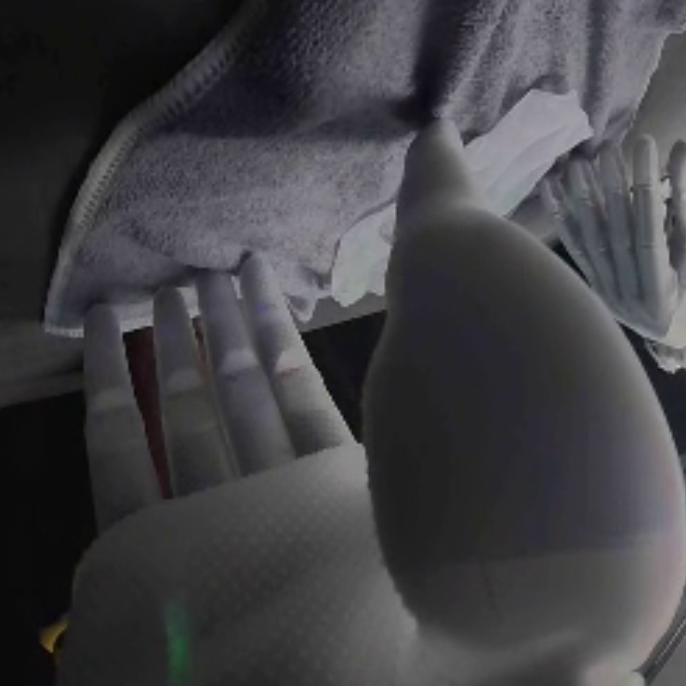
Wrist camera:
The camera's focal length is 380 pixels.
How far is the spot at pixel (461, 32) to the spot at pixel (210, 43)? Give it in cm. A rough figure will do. Close to 7 cm.
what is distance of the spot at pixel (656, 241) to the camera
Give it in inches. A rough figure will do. The depth is 7 in.
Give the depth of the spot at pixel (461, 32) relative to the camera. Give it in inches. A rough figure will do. 3 in, roughly.
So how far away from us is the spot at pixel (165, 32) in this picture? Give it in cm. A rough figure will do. Maybe 6 cm.
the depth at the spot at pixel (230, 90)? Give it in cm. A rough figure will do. It's about 9 cm away.
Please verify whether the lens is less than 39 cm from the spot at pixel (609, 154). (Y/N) Y
